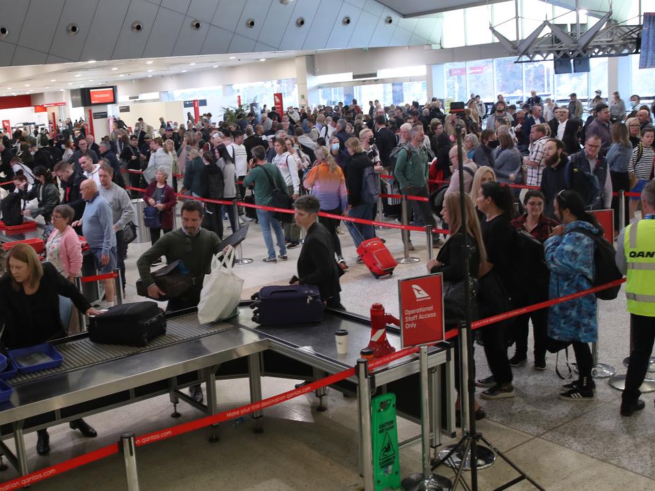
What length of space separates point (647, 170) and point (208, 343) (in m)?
7.30

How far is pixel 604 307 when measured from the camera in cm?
776

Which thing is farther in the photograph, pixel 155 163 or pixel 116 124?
pixel 116 124

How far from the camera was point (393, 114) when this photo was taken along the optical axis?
21031 millimetres

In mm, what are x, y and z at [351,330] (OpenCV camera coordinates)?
(154, 557, 4993)

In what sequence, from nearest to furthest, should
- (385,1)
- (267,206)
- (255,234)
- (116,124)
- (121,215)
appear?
1. (121,215)
2. (267,206)
3. (255,234)
4. (116,124)
5. (385,1)

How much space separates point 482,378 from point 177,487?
263cm

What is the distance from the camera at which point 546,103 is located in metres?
20.1

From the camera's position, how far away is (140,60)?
81.3 feet

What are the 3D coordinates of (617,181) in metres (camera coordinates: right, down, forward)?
(3.89, -0.86, 10.28)

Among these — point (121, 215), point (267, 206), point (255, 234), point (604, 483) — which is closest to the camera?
point (604, 483)

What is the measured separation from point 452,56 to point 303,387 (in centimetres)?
2824

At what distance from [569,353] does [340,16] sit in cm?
2380

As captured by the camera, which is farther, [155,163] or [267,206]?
[155,163]

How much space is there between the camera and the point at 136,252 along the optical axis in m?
12.3

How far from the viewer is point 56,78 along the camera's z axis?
100 feet

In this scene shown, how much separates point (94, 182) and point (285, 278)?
9.16 ft

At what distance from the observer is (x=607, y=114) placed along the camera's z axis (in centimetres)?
1196

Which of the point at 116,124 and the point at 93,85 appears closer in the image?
the point at 116,124

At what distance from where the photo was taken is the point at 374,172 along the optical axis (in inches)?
389

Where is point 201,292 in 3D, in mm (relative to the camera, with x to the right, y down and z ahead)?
(-883, 333, 5314)

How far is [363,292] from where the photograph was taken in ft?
28.8

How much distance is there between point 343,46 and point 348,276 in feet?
70.1
